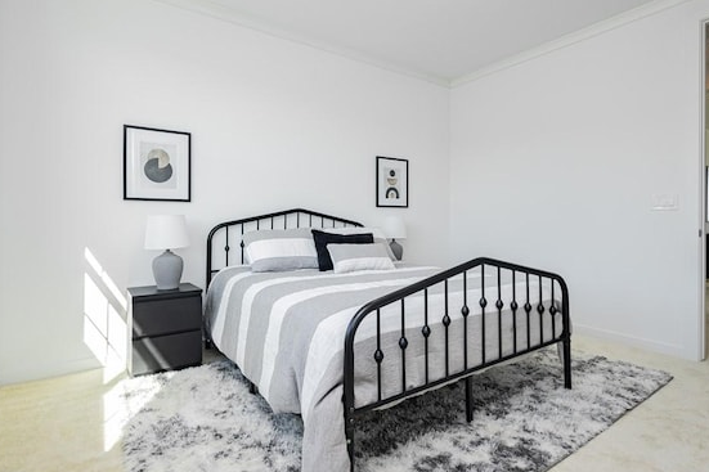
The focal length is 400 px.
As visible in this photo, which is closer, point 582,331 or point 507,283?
point 507,283

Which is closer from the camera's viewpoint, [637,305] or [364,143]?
[637,305]

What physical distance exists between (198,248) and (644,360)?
3613mm

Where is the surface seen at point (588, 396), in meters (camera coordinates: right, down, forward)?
(1.40, 0.96, 2.37)

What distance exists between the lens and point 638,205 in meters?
3.29

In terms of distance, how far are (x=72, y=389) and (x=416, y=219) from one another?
3.49m

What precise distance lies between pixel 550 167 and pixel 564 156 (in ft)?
0.58

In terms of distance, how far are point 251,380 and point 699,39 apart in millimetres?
3969

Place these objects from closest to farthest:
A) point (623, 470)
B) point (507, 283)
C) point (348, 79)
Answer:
1. point (623, 470)
2. point (507, 283)
3. point (348, 79)

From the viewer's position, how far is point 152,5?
10.3 feet

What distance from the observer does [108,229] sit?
3027mm

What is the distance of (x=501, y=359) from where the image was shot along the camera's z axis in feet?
7.08

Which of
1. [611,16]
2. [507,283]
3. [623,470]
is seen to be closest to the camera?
[623,470]

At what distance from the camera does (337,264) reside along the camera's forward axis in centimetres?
308

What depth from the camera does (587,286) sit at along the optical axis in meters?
3.67

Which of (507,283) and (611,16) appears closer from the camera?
(507,283)

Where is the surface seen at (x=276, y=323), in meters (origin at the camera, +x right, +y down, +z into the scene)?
(-0.38, 0.43, 2.01)

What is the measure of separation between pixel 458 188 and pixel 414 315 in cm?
341

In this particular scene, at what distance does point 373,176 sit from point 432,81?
1.52 m

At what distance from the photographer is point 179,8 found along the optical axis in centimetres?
324

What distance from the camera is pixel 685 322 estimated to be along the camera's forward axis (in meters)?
3.03

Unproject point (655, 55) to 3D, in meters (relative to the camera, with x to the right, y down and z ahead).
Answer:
(2.48, -1.49, 3.13)

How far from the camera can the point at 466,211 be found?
4.87 meters
